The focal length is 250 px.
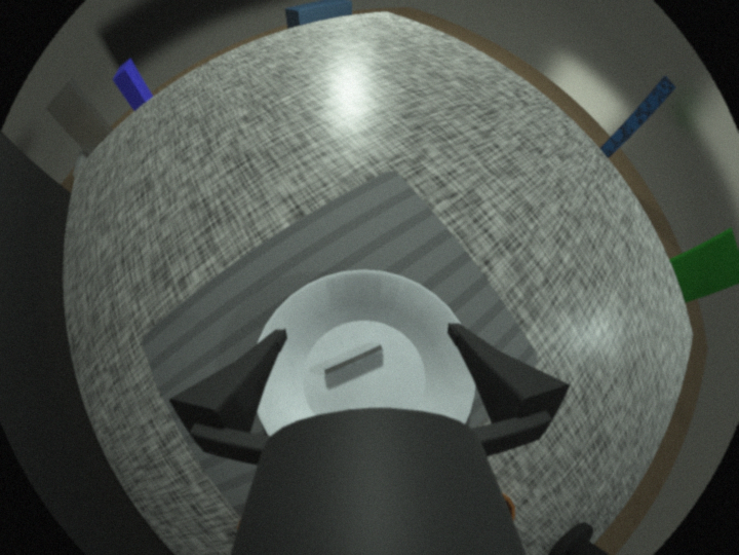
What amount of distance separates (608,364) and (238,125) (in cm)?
64.3

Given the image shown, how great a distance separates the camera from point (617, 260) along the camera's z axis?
0.848 feet

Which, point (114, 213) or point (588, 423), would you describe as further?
point (114, 213)

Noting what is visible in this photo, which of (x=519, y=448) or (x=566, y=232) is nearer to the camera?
(x=519, y=448)

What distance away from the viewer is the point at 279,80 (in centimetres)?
32.9

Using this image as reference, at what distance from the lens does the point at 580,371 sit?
210mm

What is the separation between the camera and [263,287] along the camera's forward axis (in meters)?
0.225

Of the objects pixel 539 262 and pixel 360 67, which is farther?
pixel 360 67

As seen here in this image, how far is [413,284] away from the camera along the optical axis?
209mm

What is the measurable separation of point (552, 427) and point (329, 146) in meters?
0.435

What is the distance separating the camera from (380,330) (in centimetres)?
21.5

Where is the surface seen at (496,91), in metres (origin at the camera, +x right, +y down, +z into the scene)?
(0.255, -0.373, 0.351)

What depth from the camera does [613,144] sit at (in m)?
1.092

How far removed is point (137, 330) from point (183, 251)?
0.392ft

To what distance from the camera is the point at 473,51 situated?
41.7 centimetres

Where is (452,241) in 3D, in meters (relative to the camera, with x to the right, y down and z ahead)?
(0.087, -0.038, 0.247)

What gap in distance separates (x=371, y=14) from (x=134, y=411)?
1.121 metres
